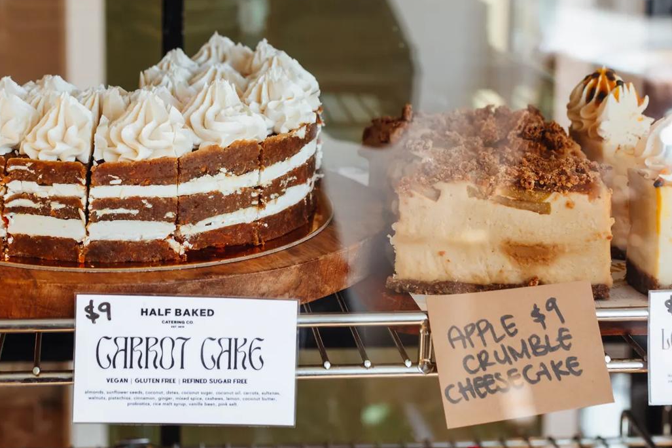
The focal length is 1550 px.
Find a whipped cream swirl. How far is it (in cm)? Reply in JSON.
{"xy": [144, 131], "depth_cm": 83.0}
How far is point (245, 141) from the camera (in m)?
0.845
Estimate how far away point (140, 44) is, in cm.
107.2
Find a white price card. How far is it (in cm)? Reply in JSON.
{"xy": [184, 361], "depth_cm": 80.8}
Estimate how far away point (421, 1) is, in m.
1.081
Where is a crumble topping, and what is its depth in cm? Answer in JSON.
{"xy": [491, 152], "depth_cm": 87.0}
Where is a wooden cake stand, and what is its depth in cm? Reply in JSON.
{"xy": [61, 283], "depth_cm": 80.8}
